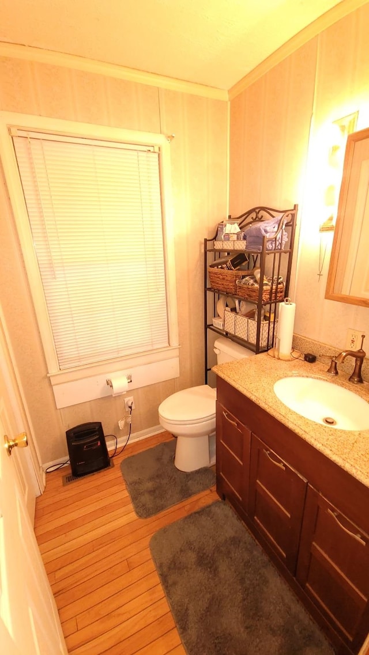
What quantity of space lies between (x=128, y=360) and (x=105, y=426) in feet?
1.82

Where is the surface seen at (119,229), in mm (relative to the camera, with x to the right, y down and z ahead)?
(-429, -649, 1828)

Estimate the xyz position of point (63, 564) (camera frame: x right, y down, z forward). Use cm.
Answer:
(-63, 123, 143)

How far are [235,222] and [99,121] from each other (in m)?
1.03

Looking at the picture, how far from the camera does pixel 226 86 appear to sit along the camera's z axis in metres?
1.84

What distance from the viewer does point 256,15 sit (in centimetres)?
125

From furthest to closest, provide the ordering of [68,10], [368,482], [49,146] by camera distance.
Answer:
1. [49,146]
2. [68,10]
3. [368,482]

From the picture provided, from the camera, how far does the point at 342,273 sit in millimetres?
1344

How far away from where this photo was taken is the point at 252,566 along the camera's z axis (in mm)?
1367

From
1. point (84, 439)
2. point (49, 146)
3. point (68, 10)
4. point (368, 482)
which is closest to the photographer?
point (368, 482)

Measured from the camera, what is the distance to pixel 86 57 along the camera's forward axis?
4.93 feet

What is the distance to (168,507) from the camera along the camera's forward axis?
1689mm

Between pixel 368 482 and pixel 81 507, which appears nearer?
pixel 368 482

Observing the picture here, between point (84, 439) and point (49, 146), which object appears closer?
point (49, 146)

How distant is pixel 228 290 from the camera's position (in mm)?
1854

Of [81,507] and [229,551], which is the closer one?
[229,551]

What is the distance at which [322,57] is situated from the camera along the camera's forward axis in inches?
51.1

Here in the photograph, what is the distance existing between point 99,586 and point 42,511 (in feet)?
2.03

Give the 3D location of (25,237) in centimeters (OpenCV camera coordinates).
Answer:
(-91, -52, 158)

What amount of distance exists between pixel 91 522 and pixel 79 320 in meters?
1.24

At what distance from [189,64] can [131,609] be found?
281 centimetres

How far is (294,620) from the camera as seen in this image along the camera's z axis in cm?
117

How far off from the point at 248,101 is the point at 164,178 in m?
0.71
